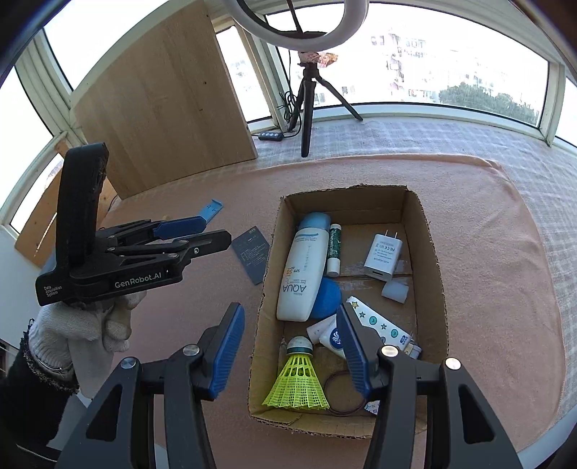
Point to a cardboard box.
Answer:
(429, 231)

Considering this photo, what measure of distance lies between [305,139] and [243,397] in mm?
450

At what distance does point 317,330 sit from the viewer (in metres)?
0.222

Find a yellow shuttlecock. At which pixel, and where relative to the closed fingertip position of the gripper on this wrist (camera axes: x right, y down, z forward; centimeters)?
[298,382], offset (0.7, 8.3, 4.8)

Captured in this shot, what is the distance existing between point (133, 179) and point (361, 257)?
0.686 m

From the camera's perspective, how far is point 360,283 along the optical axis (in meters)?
0.257

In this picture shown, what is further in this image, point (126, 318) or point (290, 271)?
point (290, 271)

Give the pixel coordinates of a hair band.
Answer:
[343,397]

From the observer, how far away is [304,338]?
0.718 ft

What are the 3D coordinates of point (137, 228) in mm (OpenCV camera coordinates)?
(-153, -22, 186)

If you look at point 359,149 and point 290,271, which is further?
point 359,149

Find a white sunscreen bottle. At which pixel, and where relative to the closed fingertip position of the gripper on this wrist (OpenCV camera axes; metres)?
(301, 274), offset (0.012, -0.010, 0.112)

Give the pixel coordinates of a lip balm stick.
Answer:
(334, 249)

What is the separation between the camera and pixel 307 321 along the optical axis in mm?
250

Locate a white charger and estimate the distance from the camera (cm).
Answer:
[384,257], 23.6 cm

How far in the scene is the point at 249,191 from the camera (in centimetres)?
41.2

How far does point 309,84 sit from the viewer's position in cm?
34.2

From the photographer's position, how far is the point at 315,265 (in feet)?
0.806

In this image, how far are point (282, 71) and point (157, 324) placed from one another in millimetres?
582

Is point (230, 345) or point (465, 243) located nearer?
point (230, 345)

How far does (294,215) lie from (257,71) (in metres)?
0.370

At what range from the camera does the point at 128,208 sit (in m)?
0.566

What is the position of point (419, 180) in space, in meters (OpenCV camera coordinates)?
(0.220, -0.118, 0.317)
